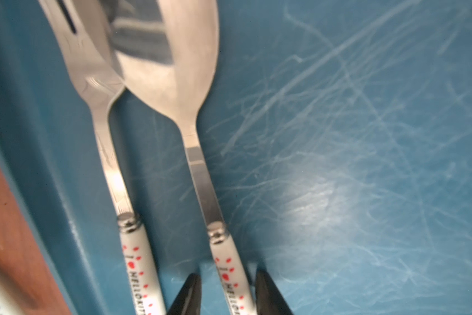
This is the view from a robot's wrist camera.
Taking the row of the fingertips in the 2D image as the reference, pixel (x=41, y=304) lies below it.
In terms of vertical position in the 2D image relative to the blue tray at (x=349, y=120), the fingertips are further down.
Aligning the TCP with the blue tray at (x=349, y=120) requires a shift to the right.
